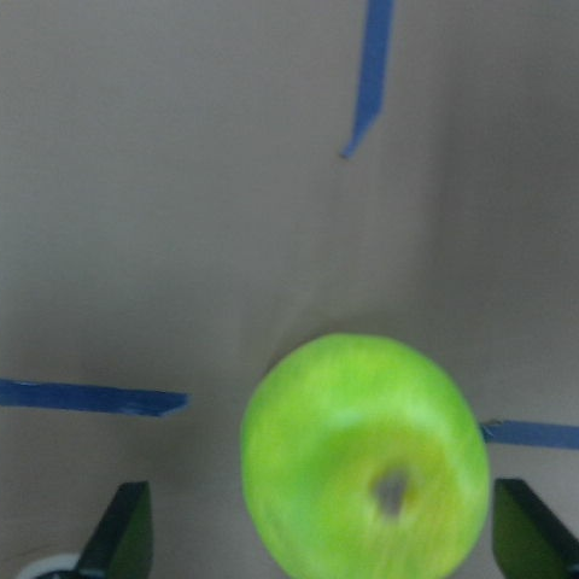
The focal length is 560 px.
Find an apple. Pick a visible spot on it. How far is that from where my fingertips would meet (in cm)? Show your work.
Where the fingertips would meet: pixel (318, 492), depth ≈ 16.0 cm
Apple: pixel (366, 481), depth ≈ 17.7 cm
Forward = object depth - fingertip depth = 17.7 - 16.0 = 1.7 cm
Right of the fingertips ≈ 1.6 cm
Down from the fingertips ≈ 0.3 cm
Distance = √(forward² + right² + down²) = √(1.7² + 1.6² + 0.3²) = 2.4 cm
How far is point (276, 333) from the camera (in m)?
0.215
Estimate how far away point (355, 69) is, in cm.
20.6
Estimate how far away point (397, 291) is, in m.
0.217
